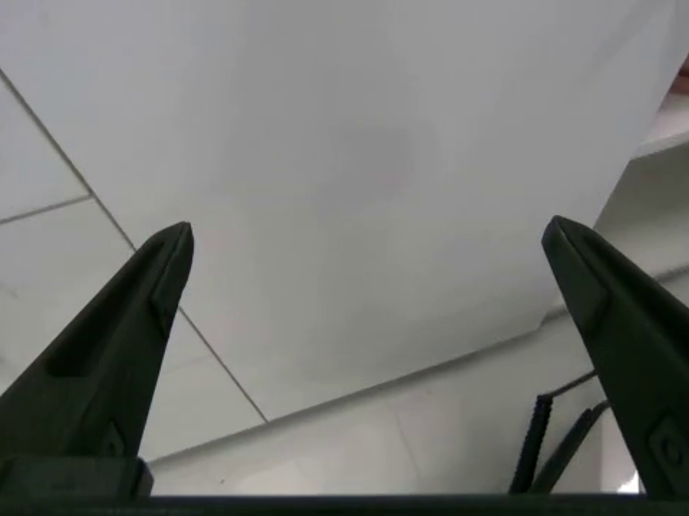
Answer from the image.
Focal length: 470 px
Q: Tell me how far into the scene the point at (59, 151) sits, measured from the camera. I need it in inches. Answer in JSON.
A: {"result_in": 7.5}
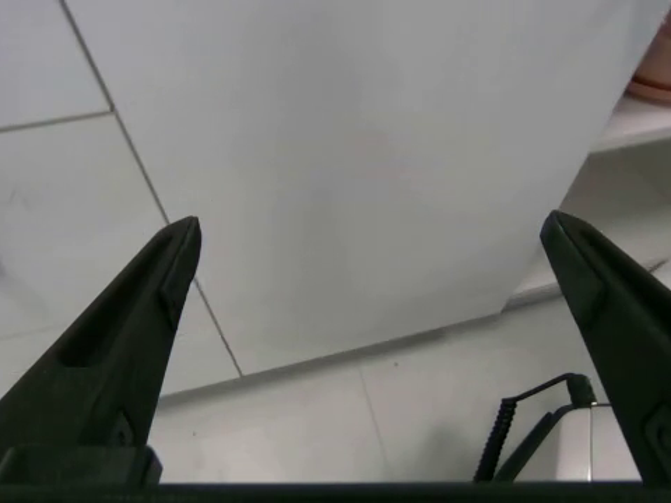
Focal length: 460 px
Q: Tell me how far into the scene the point at (587, 197) sits, measured from the camera. I need it in inches. Answer in JSON.
A: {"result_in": 30.4}
